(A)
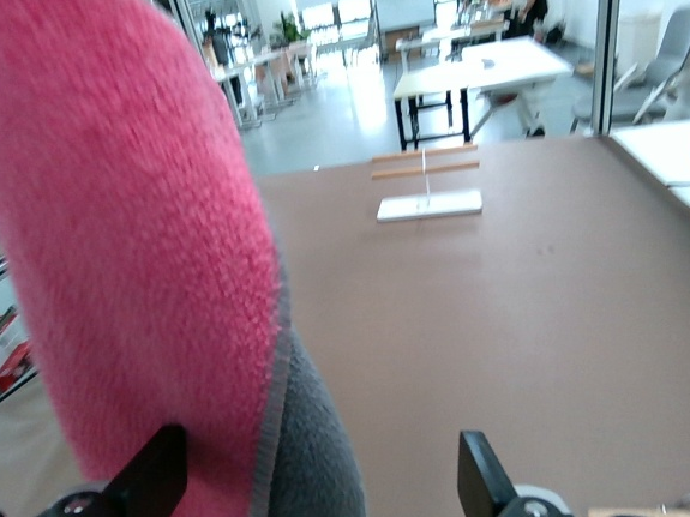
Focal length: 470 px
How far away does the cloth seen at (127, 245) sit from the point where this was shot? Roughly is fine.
Roughly 13 centimeters.
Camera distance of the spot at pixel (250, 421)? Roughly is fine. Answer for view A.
Roughly 14 centimeters.
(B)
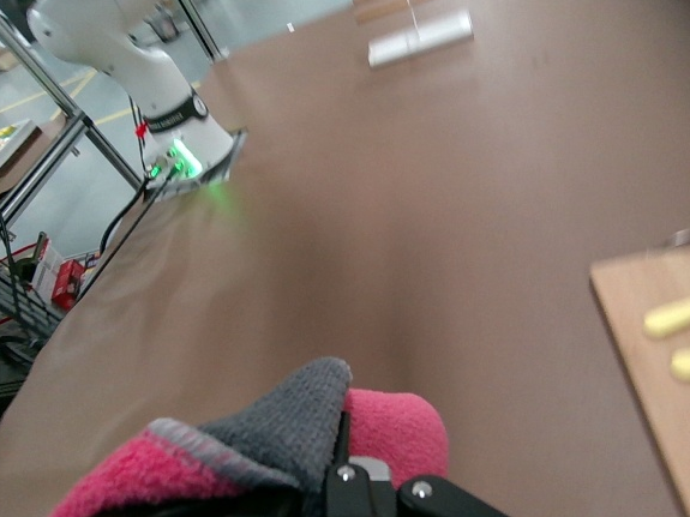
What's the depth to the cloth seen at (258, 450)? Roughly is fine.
Roughly 11 centimeters.
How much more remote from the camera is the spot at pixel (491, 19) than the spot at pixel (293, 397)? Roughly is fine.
Roughly 88 centimeters.
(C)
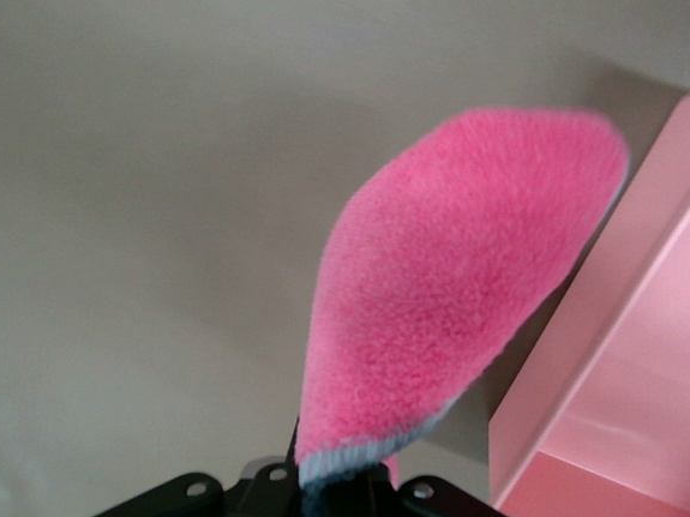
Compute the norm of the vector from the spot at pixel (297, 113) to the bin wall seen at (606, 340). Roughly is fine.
Roughly 26 centimeters.
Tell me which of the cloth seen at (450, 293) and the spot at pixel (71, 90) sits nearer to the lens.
The cloth seen at (450, 293).
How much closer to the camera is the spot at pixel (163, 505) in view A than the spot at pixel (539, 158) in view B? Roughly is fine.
53 centimeters.
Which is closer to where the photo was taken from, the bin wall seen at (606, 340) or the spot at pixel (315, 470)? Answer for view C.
The spot at pixel (315, 470).
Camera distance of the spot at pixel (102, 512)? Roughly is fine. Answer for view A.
Roughly 10 centimeters.
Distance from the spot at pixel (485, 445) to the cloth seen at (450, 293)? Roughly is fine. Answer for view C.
Roughly 33 centimeters.
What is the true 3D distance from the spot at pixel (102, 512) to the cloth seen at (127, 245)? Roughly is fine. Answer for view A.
Roughly 7 centimeters.
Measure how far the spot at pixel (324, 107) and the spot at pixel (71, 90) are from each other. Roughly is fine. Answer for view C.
Roughly 21 centimeters.
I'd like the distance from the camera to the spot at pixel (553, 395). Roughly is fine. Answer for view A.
Roughly 54 centimeters.
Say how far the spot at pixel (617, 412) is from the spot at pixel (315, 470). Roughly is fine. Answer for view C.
Roughly 36 centimeters.
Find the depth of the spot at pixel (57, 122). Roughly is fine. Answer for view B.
Roughly 185 centimeters.
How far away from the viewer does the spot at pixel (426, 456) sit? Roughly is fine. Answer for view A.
Roughly 50 centimeters.
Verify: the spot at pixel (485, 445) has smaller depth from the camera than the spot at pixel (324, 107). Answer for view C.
No.
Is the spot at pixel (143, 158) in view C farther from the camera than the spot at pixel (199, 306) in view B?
No.
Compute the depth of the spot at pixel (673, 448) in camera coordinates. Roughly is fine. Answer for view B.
Roughly 37 centimeters.
